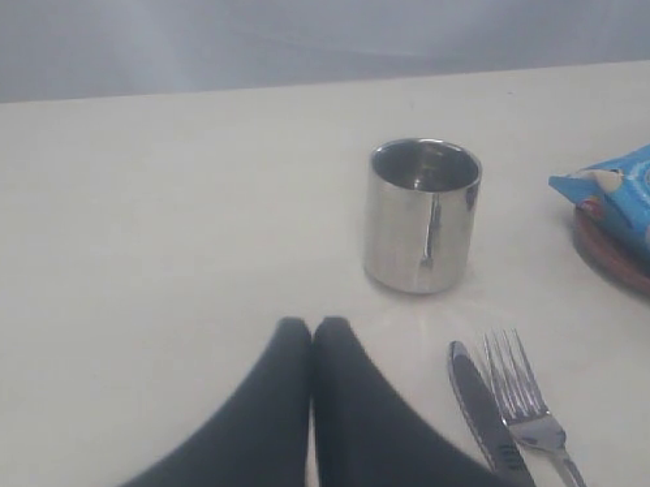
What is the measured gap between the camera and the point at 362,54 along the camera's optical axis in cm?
96.4

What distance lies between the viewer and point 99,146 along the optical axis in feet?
1.836

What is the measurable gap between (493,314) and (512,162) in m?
0.201

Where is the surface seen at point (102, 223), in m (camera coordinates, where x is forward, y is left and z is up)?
(0.464, 0.161, 0.015)

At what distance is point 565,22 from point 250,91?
0.588m

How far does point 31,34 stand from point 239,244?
623mm

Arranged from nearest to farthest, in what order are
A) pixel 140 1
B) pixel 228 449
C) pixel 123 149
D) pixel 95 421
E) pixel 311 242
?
pixel 228 449 → pixel 95 421 → pixel 311 242 → pixel 123 149 → pixel 140 1

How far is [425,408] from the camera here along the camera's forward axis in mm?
331

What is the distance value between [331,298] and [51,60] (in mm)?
699

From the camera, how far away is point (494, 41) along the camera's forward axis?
99.0 centimetres

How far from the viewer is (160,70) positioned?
92.5cm

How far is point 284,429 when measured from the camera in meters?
0.078

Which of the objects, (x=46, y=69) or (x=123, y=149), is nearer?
(x=123, y=149)

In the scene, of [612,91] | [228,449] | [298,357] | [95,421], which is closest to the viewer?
[228,449]

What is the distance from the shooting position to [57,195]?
19.41 inches

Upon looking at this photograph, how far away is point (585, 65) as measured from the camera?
73.2 centimetres

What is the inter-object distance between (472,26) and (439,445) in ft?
3.237

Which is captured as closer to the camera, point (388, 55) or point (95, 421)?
point (95, 421)

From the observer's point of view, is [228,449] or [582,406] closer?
[228,449]

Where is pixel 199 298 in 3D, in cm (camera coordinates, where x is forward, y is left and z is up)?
(39.7, 7.7, -3.4)

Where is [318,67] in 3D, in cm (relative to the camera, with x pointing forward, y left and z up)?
(96.2, 1.0, 26.9)

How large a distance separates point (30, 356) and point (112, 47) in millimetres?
651

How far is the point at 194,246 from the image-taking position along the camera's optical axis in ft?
1.448
